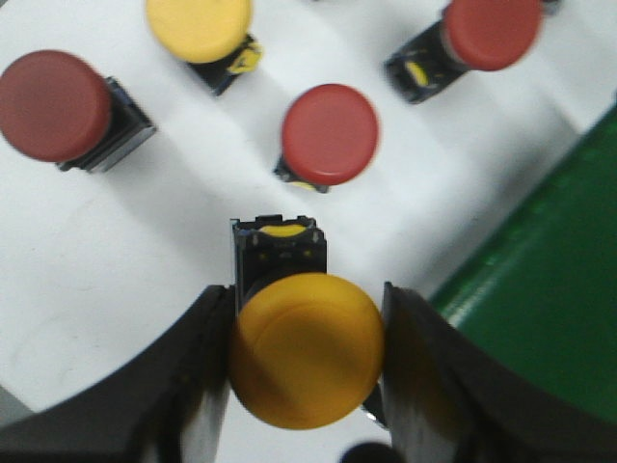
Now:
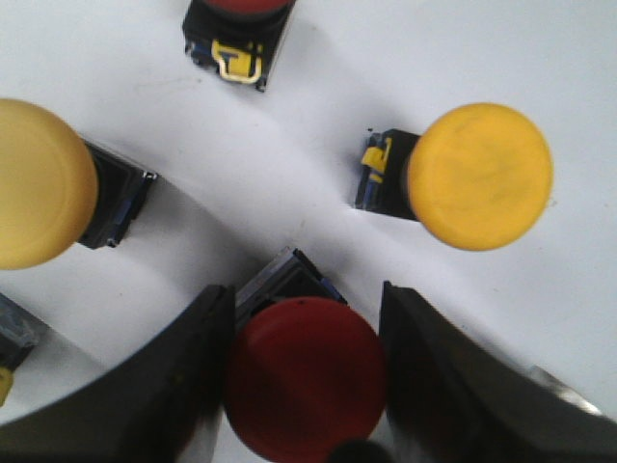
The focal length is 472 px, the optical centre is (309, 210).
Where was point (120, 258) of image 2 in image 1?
[304, 18]
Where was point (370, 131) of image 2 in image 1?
out of view
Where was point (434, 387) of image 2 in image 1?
on the gripper
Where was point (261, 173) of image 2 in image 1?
out of view
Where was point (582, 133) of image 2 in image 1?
out of view
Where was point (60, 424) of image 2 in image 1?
on the gripper
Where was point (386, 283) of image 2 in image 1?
on the gripper
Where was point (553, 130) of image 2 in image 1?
out of view
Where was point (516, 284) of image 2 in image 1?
[586, 81]
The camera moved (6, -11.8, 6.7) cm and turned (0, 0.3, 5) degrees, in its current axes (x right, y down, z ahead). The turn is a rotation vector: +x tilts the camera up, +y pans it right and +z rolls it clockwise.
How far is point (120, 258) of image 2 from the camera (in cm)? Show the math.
In image 1: (304, 18)
Lens distortion: small
Without the rotation = (304, 18) rotated by (0, -0.3, -5) degrees = (285, 19)
Disparity in y = 19 − 258 = -239 px
Pixels from centre = 19 − 210 = -191 px
Depth = (focal length × move down − pixels from centre × move ahead) / disparity = (472 × (-11.8) − (-191) × 6.7) / (-239) = (-5569.6 − (-1279.7)) / (-239) = -4289.9 / (-239) = 17.9 cm
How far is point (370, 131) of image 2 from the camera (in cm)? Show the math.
In image 1: out of view, so can't triangulate
Depth ≈ 19.2 cm
